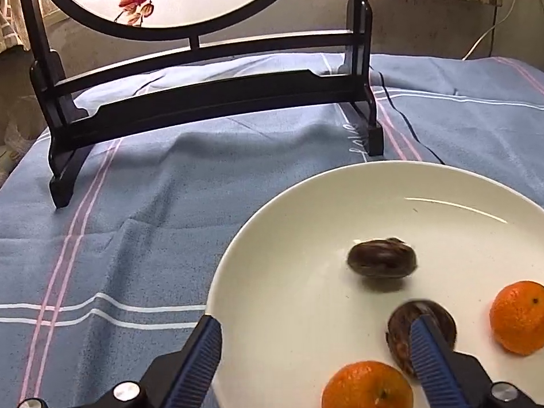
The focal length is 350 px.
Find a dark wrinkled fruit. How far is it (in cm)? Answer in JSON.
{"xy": [375, 258], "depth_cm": 20.9}
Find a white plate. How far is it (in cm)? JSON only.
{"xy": [296, 316], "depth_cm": 20.7}
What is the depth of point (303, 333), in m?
0.199
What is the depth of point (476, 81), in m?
0.505
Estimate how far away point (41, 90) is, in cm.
26.1
